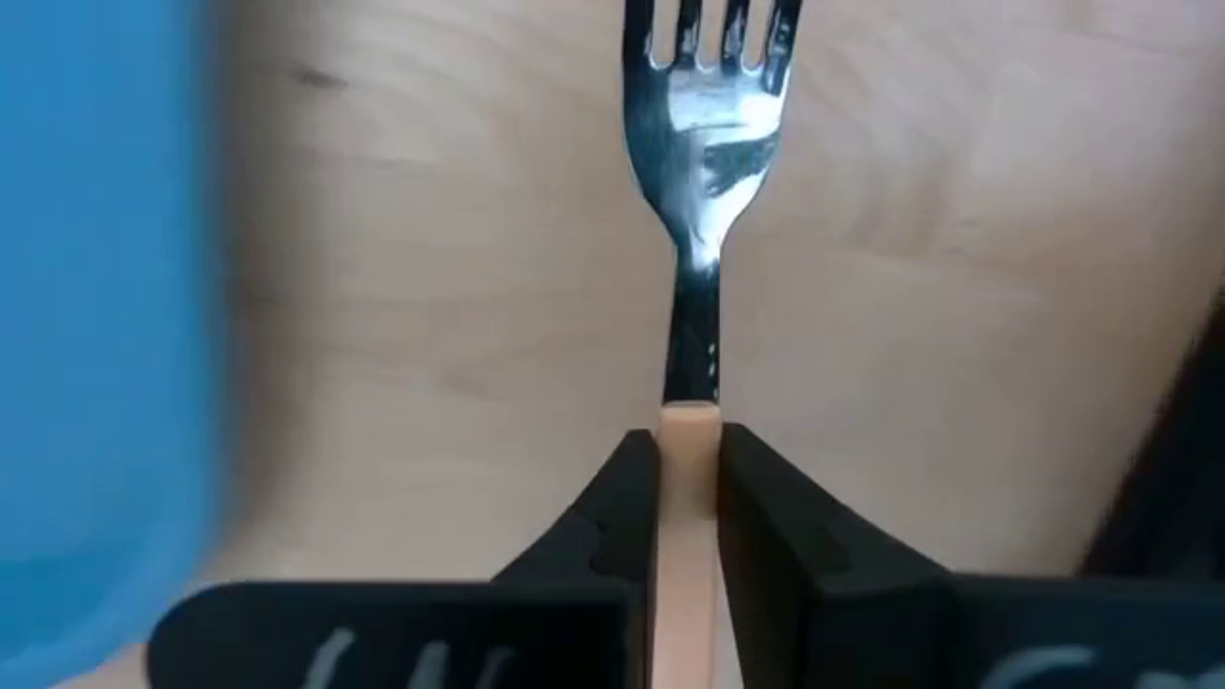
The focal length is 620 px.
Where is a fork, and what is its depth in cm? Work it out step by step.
Pixel: (703, 108)
Opposite edges: (712, 66), (712, 400)
Size in pixels = 400 - 66 = 334 px
Real size ≈ 5.5 cm
Depth = focal length × real size / size in pixels = 620 × 5.5 / 334 = 10.2 cm
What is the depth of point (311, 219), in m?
0.123
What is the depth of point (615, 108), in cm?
11.7
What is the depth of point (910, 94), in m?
0.115
